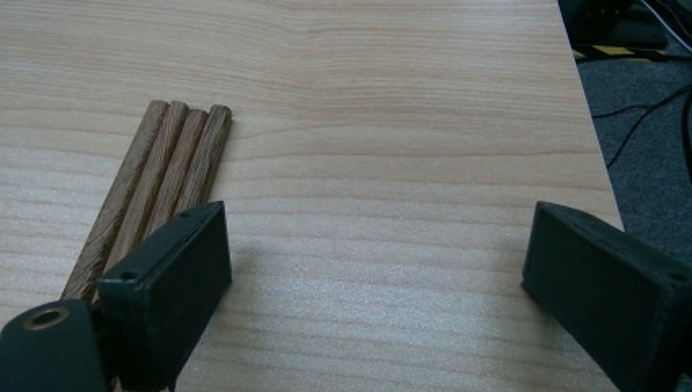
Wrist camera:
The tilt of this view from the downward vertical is 28°.
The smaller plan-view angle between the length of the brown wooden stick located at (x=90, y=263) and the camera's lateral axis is 84°.
